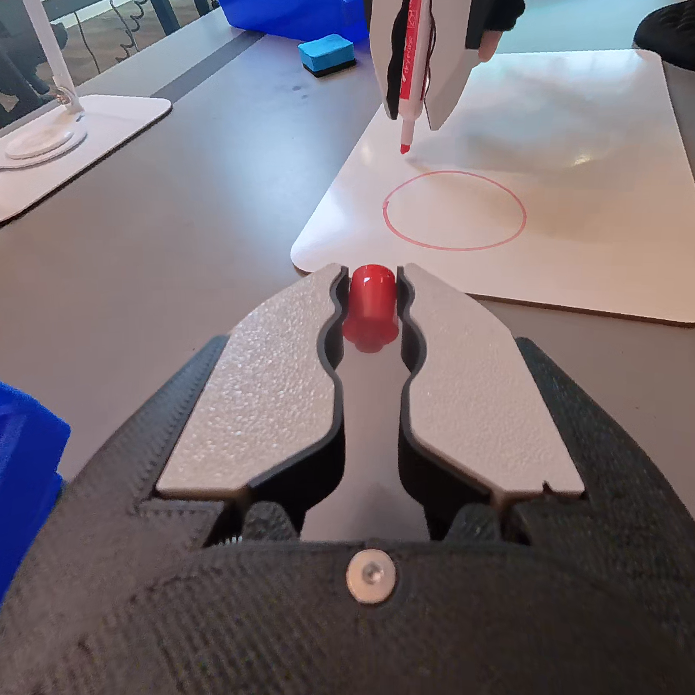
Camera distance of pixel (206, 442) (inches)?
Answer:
roughly 2.9in
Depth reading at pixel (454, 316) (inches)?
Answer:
roughly 3.9in
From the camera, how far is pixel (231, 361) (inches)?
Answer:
roughly 3.6in
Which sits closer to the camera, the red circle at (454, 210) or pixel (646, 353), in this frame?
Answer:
pixel (646, 353)
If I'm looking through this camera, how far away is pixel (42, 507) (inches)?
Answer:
roughly 6.6in
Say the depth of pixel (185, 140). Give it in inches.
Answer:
roughly 14.8in
